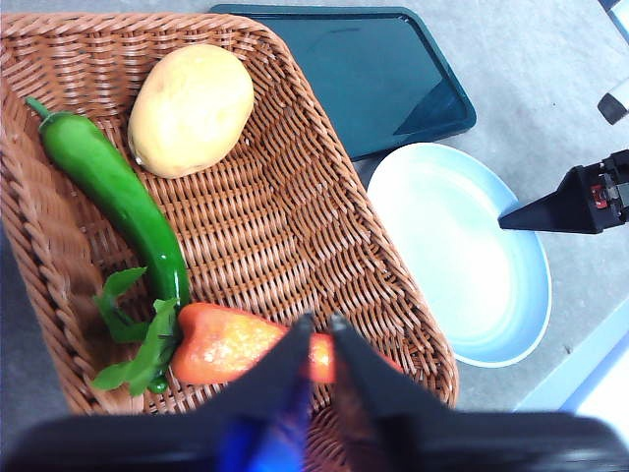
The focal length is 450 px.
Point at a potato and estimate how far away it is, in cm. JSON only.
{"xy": [192, 110], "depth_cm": 25.3}
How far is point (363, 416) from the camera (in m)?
0.079
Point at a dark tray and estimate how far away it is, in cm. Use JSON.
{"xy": [378, 74], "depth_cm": 45.3}
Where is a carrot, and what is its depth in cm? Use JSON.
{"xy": [231, 344], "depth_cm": 21.7}
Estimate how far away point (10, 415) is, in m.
0.219
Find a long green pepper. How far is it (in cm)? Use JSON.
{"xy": [113, 181], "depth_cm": 24.5}
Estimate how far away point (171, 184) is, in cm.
29.2
